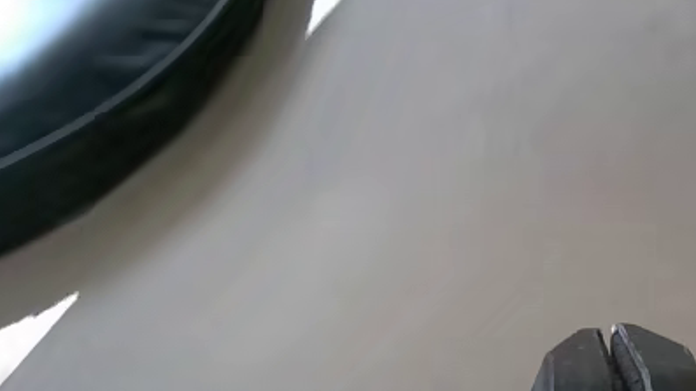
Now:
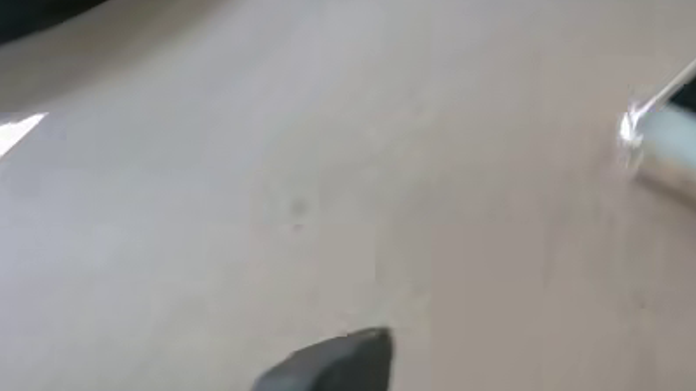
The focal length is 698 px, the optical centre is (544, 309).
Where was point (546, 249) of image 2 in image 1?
out of view
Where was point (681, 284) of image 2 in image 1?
out of view
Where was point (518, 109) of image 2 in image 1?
[495, 322]
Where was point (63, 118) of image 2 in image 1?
[38, 354]
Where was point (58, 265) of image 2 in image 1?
out of view
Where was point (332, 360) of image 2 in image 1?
on the gripper
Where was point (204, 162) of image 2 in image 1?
out of view
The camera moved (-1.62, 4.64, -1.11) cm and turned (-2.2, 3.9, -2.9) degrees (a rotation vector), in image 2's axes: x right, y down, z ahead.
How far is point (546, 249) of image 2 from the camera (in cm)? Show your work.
Match in image 1: out of view, so can't triangulate
Depth by eye ≈ 14.9 cm
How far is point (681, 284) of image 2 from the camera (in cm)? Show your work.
Match in image 1: out of view, so can't triangulate
Depth by eye ≈ 14.4 cm
